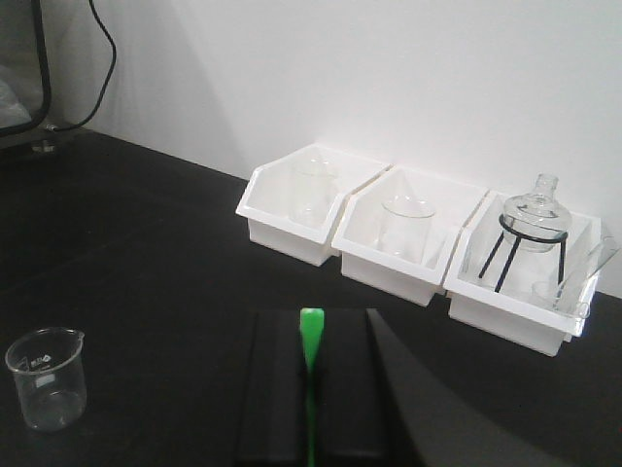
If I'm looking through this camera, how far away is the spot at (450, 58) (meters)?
0.720 meters

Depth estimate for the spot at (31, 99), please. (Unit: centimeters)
94.3 centimeters

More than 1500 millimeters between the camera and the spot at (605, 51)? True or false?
false

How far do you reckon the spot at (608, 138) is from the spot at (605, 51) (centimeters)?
11.5 centimeters

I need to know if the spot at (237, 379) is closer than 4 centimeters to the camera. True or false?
false

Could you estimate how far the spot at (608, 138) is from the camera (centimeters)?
65.6 centimeters

